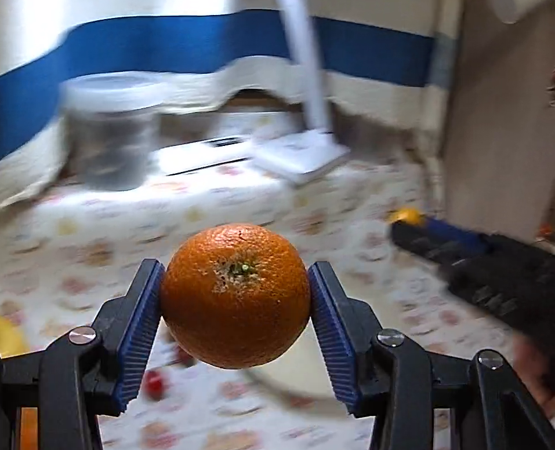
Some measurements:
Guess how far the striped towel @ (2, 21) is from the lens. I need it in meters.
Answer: Roughly 0.176 meters from the viewpoint.
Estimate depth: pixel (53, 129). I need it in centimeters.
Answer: It's about 27.0 centimeters away.
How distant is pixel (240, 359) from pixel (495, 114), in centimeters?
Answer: ~49.9 centimeters
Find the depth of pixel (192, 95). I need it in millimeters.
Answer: The depth is 369 millimeters.
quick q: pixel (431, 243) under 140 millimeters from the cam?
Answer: No.
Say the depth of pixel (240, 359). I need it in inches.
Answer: 4.1 inches, roughly.
